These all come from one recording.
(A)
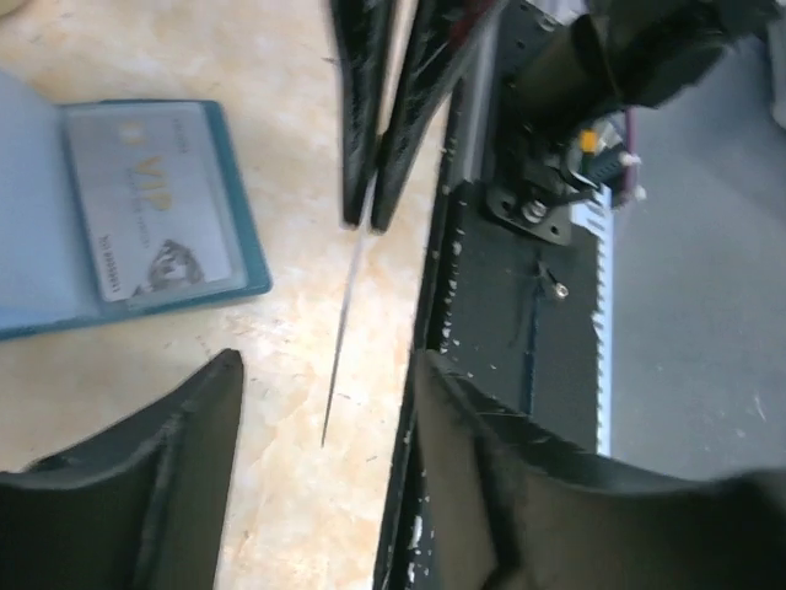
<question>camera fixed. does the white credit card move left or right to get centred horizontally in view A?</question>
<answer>right</answer>
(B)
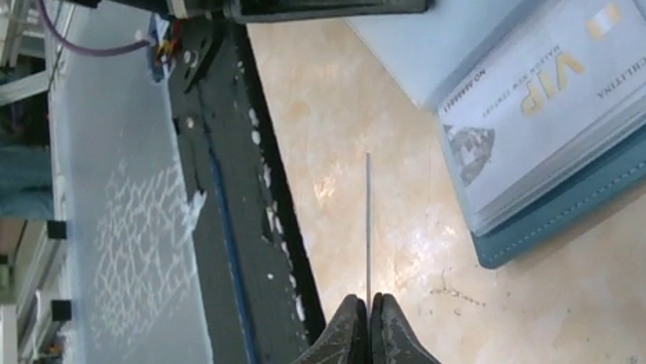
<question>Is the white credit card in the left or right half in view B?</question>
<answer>right</answer>
